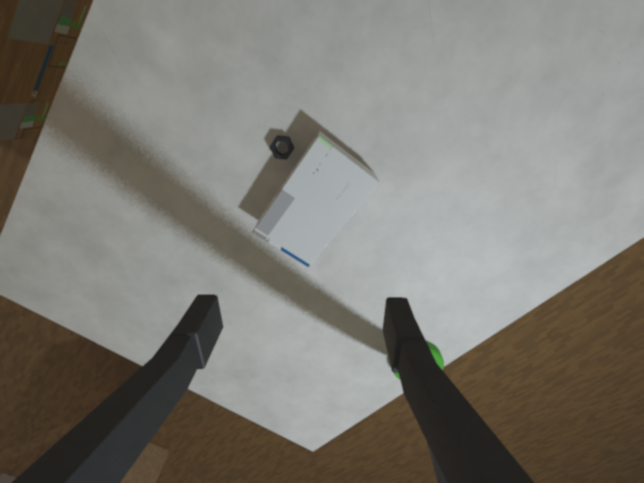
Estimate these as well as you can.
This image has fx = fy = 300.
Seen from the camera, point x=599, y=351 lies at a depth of 145.9 cm.
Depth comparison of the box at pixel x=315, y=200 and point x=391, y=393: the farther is point x=391, y=393.
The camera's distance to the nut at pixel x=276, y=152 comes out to 36.4 cm.
